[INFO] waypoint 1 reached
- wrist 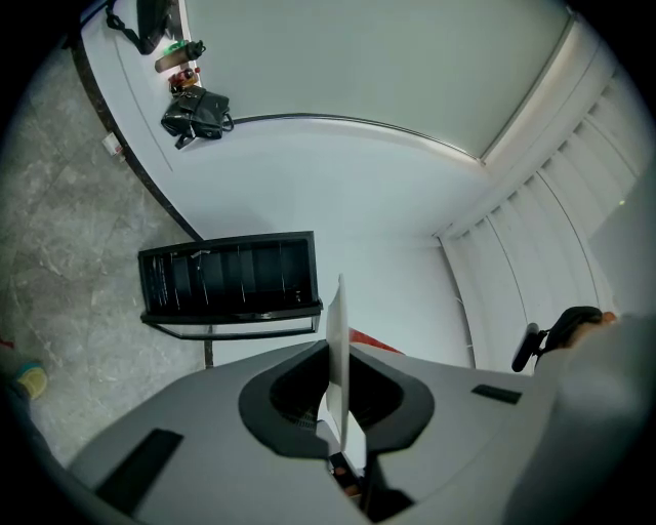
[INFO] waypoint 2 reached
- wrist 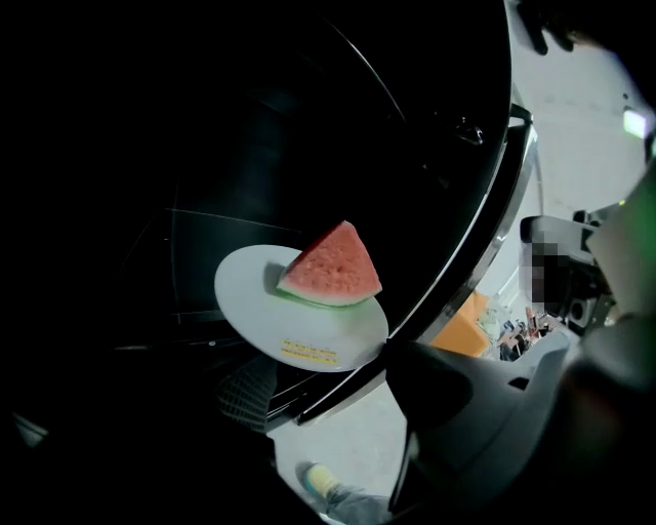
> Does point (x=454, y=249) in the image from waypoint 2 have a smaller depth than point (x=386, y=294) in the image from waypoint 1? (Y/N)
Y
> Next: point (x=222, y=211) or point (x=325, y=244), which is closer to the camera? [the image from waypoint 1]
point (x=222, y=211)
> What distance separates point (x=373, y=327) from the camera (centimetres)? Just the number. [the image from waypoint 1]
132
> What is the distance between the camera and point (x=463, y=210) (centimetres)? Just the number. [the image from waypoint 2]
18
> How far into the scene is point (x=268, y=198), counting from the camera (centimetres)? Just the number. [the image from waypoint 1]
94
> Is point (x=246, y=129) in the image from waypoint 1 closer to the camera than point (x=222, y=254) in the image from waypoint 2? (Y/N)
N
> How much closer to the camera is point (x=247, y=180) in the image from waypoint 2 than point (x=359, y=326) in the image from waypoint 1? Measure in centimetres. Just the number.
109
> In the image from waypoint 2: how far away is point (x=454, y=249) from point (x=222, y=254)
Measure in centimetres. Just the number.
38
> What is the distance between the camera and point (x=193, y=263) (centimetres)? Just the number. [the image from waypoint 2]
22
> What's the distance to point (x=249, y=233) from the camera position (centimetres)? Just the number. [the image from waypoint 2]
27
